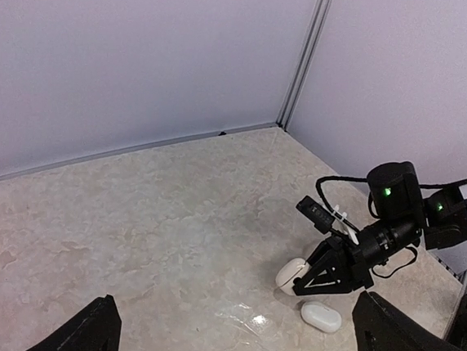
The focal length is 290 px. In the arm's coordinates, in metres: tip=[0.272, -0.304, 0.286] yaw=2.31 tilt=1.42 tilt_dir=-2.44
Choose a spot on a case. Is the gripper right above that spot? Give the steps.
Case: pixel (292, 273)
Going straight down, the gripper lands: below the image
Offset right in the image ≈ 0.137 m
Offset up in the image ≈ 0.182 m
Image right, in the arm's axes = (cos(yaw), sin(yaw)) = (cos(2.31), sin(2.31)) = (-0.674, 0.739)
Image up, in the arm's axes = (-sin(yaw), cos(yaw)) = (-0.739, -0.674)
Move = offset right · image right + offset up · image up = 0.137 · (-0.674, 0.739) + 0.182 · (-0.739, -0.674) = (-0.227, -0.021) m
New position = tip + move = (0.272, -0.304) + (-0.227, -0.021) = (0.045, -0.325) m
Length of the move = √((-0.227)² + (-0.021)²) = 0.228 m
Lined up (within 0.02 m)? 0.228 ≥ 0.02, so no
